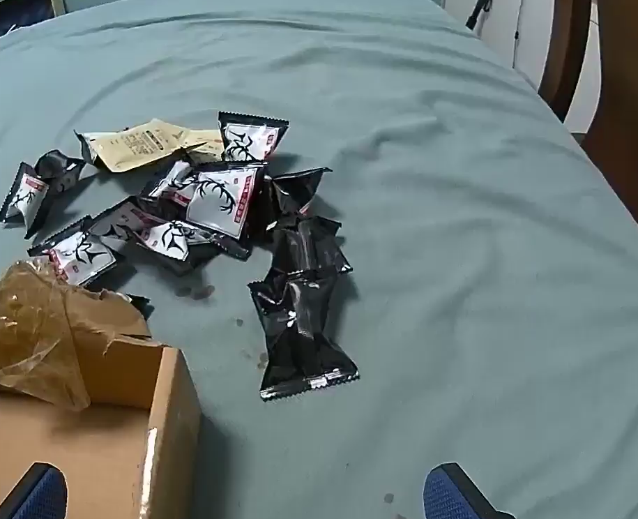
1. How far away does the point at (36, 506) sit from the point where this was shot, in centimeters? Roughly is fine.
Roughly 7 centimeters from the viewpoint.
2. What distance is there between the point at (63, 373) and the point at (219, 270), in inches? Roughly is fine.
About 5 inches, straight-line.
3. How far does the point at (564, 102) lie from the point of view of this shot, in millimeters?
Looks like 504 millimeters.
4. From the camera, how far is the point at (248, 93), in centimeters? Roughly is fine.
Maybe 44 centimeters.
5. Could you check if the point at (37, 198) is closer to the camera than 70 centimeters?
yes
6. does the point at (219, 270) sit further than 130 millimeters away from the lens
yes
